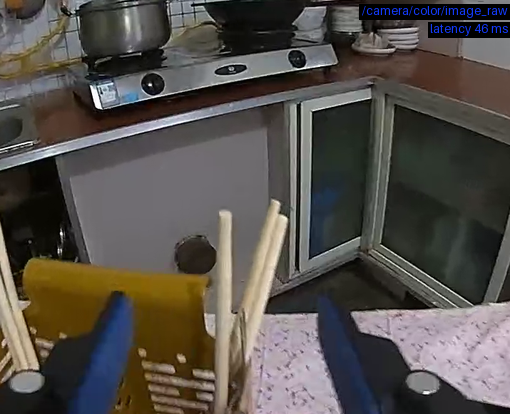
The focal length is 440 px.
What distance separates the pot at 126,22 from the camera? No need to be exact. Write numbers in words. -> Ninety-eight centimetres.
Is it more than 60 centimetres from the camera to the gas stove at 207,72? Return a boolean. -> True
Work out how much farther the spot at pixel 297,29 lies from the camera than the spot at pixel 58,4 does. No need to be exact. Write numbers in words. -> Nineteen centimetres.
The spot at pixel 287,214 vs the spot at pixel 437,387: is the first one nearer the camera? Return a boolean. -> False
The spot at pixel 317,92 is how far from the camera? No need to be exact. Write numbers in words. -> One hundred fifteen centimetres.
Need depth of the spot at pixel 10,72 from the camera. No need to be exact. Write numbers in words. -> One hundred sixteen centimetres.
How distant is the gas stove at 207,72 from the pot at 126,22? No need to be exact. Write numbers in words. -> Twenty-four centimetres.
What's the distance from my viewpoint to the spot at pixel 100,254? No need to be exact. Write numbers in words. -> One hundred five centimetres.
